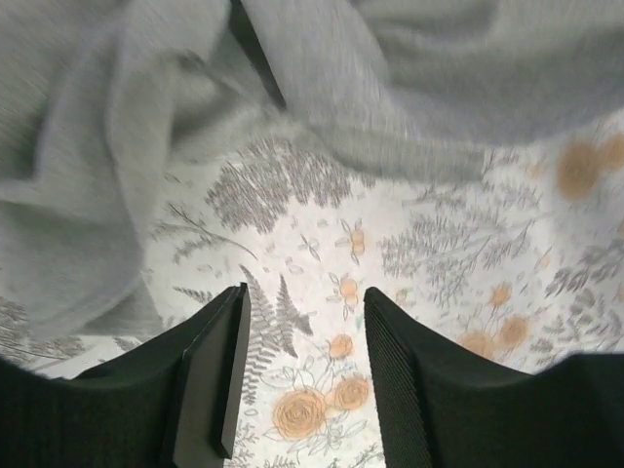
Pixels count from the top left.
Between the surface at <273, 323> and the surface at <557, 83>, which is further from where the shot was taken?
the surface at <273, 323>
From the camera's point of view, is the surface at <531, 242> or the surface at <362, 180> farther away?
the surface at <531, 242>
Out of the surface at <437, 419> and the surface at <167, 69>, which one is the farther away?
the surface at <167, 69>
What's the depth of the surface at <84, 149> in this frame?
roughly 0.190 meters
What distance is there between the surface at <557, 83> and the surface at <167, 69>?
roughly 0.195 meters
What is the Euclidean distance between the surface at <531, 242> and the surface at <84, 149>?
roughly 0.319 meters
